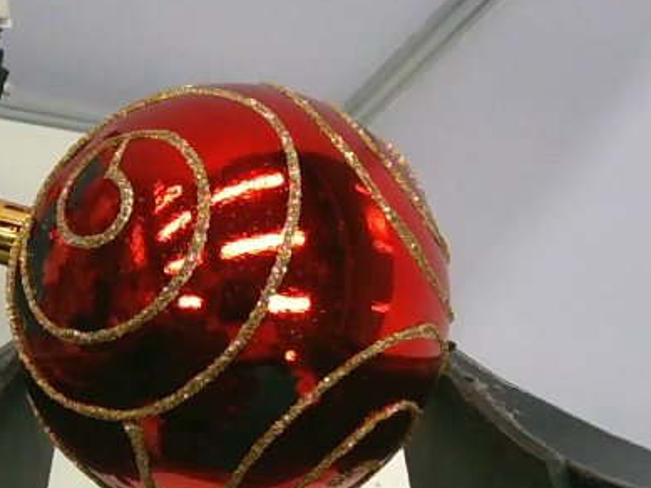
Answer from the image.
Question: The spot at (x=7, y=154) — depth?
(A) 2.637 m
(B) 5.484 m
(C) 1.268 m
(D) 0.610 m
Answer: (D) 0.610 m

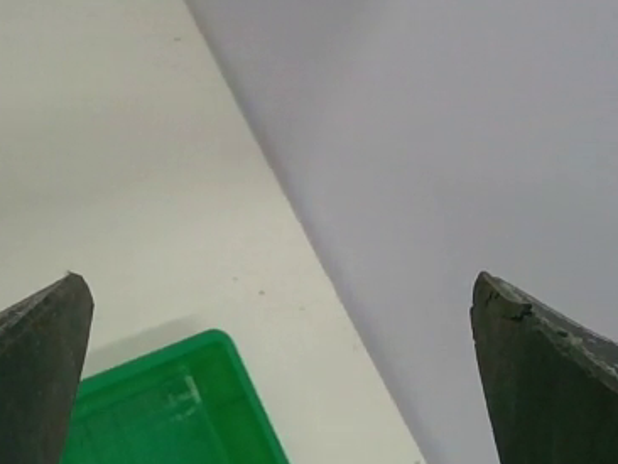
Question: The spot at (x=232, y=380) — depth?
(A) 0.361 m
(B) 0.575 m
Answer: (B) 0.575 m

